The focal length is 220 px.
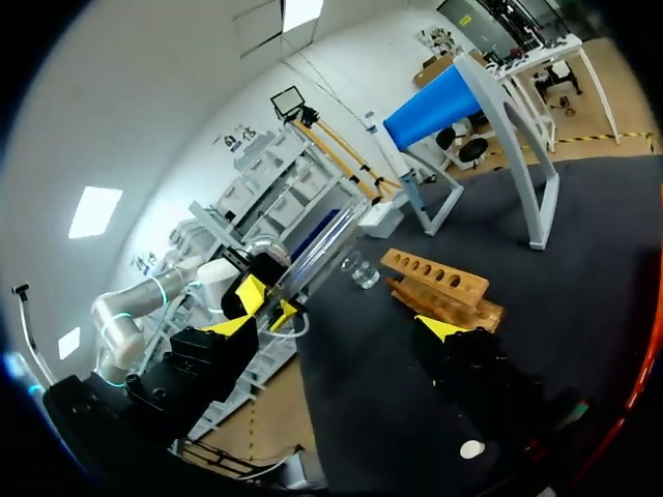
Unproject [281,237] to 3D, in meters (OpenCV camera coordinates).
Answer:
(-0.481, -0.037, 1.886)

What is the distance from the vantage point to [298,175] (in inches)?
69.14

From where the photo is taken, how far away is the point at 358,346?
1.355 ft

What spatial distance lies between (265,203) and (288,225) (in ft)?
1.895

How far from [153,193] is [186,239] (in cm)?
114.9

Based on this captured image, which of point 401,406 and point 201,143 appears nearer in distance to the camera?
point 401,406

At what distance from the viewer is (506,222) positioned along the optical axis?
307mm

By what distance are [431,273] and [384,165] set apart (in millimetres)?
2565

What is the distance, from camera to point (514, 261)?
247 mm

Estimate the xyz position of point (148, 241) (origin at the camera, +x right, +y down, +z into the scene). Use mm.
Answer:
(-2411, 0, 2047)

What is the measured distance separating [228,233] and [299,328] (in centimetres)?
142.5

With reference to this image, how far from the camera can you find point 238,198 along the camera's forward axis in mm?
1778

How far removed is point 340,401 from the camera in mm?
324

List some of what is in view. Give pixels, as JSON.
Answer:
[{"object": "beaker", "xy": [364, 275]}]

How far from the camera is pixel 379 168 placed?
2576 millimetres

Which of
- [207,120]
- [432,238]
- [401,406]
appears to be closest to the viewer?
[401,406]

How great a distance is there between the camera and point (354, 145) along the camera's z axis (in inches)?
97.51

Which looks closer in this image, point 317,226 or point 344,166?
point 344,166
